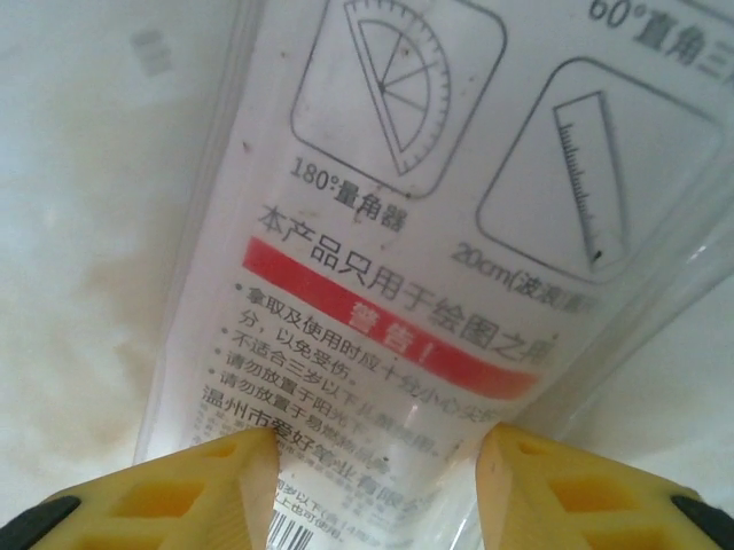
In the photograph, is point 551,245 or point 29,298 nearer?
point 551,245

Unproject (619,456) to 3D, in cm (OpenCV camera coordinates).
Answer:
(5.0, 3.5, 8.8)

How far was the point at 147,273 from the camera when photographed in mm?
86

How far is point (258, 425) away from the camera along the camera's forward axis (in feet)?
0.303

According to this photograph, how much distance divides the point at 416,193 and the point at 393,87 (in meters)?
0.015

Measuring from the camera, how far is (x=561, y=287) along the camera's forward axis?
7.1cm

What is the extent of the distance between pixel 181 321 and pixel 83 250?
0.023 metres

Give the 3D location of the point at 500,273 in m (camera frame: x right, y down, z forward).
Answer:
(0.021, -0.001, 0.071)

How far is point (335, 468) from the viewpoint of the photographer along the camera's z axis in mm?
94

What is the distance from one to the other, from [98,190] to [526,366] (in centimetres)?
8.2

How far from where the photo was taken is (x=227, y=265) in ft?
0.262

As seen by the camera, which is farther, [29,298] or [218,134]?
[29,298]

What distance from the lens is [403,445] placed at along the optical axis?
0.089 meters

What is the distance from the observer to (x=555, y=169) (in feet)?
0.212

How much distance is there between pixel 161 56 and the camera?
6.9cm

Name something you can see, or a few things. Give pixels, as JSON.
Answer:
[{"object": "clear packet", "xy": [424, 229]}]

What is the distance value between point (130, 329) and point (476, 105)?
0.079 meters

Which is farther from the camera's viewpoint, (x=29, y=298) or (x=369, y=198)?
(x=29, y=298)
